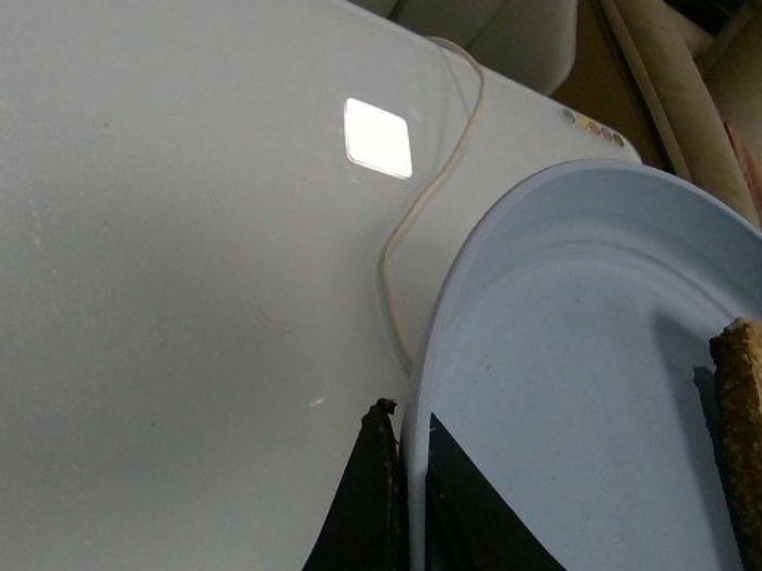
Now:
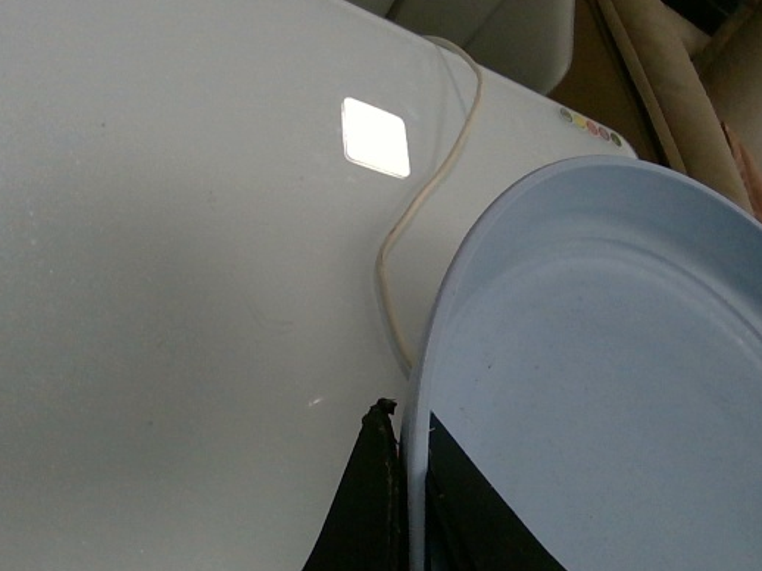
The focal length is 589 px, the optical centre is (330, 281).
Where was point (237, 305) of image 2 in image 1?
[239, 305]
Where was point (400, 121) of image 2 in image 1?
[403, 122]
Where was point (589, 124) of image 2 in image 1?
[591, 125]
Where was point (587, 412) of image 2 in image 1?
[588, 414]
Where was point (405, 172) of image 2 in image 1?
[407, 173]
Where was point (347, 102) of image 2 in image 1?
[350, 103]
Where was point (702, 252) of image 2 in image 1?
[703, 255]
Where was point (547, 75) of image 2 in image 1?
[550, 75]
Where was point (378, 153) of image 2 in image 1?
[381, 154]
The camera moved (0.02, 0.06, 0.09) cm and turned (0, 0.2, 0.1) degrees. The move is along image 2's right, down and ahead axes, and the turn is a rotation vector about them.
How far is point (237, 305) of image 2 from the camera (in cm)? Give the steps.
In image 1: (239, 305)
Lens distortion: small
Corrected for the turn = (239, 305) rotated by (0, -0.2, -0.1) degrees = (237, 305)
Parallax in x = 237 - 237 = 0 px, too small to triangulate
Depth by eye ≈ 40.6 cm
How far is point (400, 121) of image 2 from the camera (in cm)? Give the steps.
In image 1: (403, 122)
Lens distortion: small
Corrected for the turn = (403, 122) rotated by (0, -0.2, -0.1) degrees = (401, 122)
Parallax in x = 401 - 400 = 1 px, too small to triangulate
Depth by eye ≈ 59.8 cm
